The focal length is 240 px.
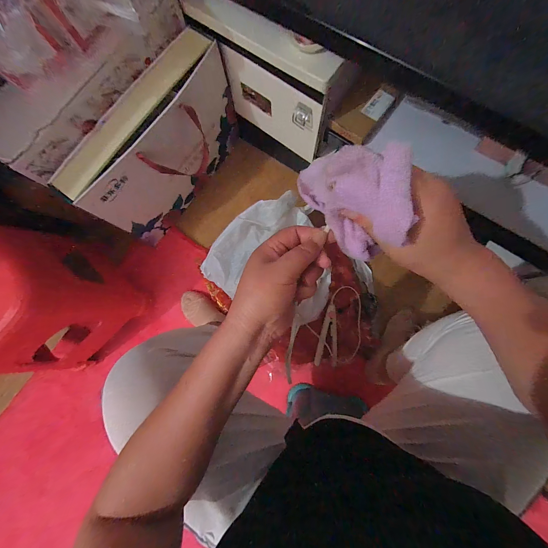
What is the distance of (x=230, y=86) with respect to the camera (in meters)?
0.655

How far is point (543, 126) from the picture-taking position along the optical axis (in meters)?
0.584

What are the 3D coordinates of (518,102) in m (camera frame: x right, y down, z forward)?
(0.623, -0.436, 0.611)

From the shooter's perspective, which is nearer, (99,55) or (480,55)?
(99,55)

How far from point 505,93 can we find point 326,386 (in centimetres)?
91.1

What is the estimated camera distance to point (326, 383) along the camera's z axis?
26.72 inches

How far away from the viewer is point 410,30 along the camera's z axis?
65.3 centimetres

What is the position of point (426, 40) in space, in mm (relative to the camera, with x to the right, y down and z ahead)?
(418, -639, 657)

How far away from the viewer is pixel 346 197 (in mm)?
197

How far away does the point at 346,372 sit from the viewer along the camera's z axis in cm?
65.5

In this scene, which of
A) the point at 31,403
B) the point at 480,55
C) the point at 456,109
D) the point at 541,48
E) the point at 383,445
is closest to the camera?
the point at 383,445

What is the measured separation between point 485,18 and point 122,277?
1157mm

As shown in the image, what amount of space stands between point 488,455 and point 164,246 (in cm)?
84.9

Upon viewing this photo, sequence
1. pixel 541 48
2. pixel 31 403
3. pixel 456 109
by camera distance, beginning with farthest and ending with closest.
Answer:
pixel 31 403, pixel 456 109, pixel 541 48

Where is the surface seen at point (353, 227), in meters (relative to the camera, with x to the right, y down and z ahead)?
(0.076, -0.044, 0.231)

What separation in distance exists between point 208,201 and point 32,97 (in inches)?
17.04

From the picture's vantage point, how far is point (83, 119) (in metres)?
0.490

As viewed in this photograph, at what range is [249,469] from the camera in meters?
0.342

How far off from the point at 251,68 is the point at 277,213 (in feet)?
1.091

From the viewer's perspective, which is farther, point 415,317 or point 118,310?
point 118,310

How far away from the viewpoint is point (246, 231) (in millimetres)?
592

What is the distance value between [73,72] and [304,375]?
848 mm

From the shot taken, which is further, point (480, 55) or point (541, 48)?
point (480, 55)
